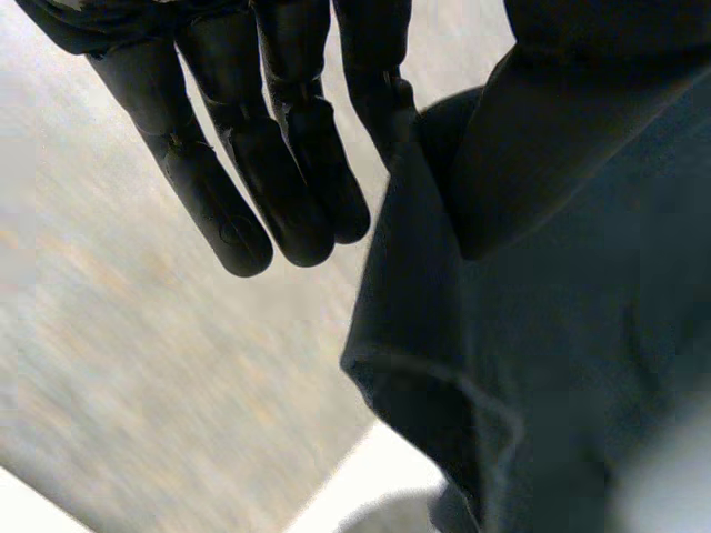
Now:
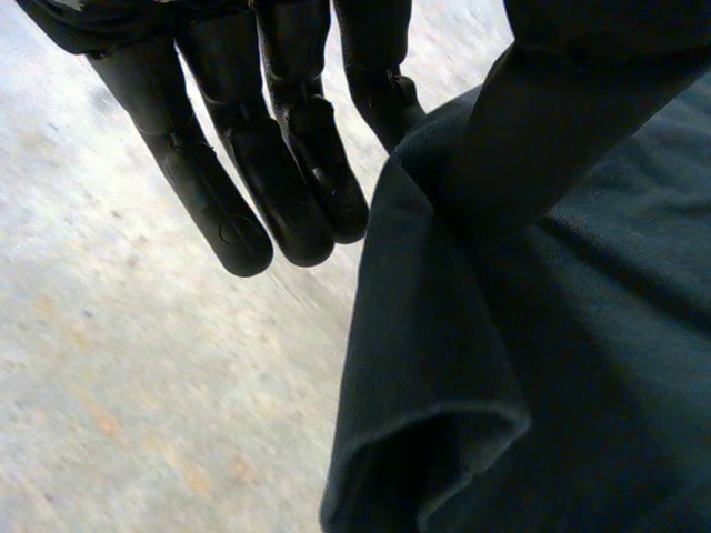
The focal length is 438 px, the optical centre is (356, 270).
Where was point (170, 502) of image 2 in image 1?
[88, 306]
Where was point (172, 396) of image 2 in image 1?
[69, 198]
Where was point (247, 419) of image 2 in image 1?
[160, 218]
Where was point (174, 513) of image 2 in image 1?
[95, 316]
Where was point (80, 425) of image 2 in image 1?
out of view
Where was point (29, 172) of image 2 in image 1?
out of view
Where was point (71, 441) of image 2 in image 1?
out of view
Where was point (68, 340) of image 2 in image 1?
out of view
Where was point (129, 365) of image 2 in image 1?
[9, 164]
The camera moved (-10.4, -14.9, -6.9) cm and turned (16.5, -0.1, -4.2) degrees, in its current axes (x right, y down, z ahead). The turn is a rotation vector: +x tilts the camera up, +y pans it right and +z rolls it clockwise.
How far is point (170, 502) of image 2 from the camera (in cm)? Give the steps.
Same point in image 1: (88, 306)
Lens distortion: small
With the camera's turn undone = (88, 306) rotated by (-16.5, 0.1, 4.2) degrees = (66, 418)
Parallax in x = 66 − 170 = -104 px
Pixels from centre = 66 − 356 = -290 px
Depth = (focal length × move right − pixels from centre × move ahead) ÷ parallax = (438 × (-10.4) − (-290) × (-6.9)) ÷ (-104) = (-4555.2 − 2001) ÷ (-104) = -6556.2 ÷ (-104) = 63.0 cm
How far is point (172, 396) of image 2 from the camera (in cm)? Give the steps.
Same point in image 1: (69, 198)
Lens distortion: small
With the camera's turn undone = (69, 198) rotated by (-16.5, 0.1, 4.2) degrees = (75, 304)
Parallax in x = 75 − 172 = -97 px
Pixels from centre = 75 − 356 = -281 px
Depth = (focal length × move right − pixels from centre × move ahead) ÷ parallax = (438 × (-10.4) − (-281) × (-6.9)) ÷ (-97) = (-4555.2 − 1938.9) ÷ (-97) = -6494.1 ÷ (-97) = 66.9 cm
